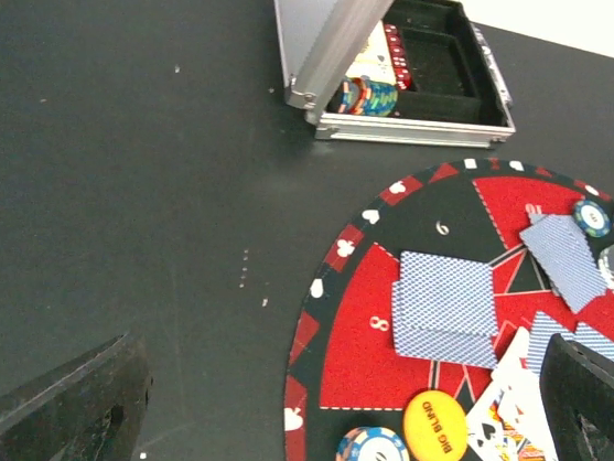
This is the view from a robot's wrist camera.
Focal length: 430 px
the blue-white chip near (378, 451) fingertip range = 20.7 cm
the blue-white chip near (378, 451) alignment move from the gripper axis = right by 1.9 cm, then down by 17.8 cm
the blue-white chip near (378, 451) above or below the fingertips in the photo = below
